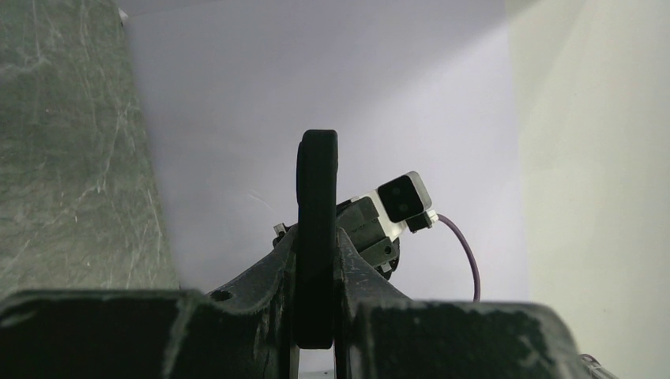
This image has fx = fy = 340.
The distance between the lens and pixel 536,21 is 88cm.
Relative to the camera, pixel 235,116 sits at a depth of 80cm.
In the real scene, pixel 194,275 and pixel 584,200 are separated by 107cm, point to point.
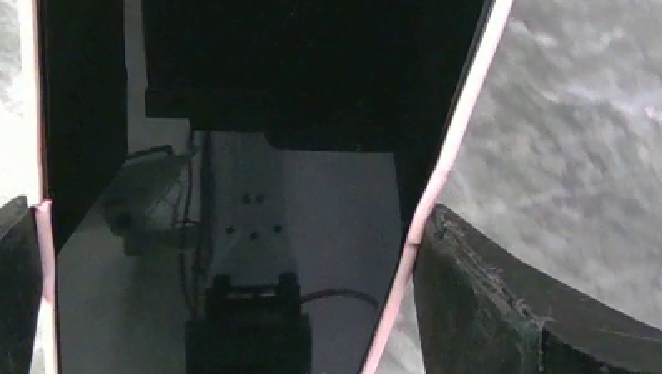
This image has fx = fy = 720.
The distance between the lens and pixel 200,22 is 11cm.
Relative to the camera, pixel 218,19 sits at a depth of 11cm.
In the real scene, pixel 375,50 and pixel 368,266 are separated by 5cm, point to point.
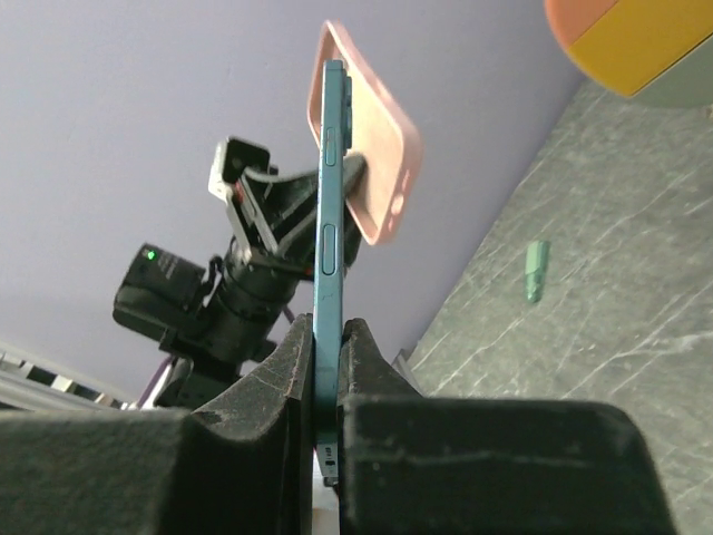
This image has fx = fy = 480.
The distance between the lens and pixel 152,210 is 73cm.
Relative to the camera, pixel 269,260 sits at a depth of 32cm.
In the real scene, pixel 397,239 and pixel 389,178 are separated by 52cm, point to point.
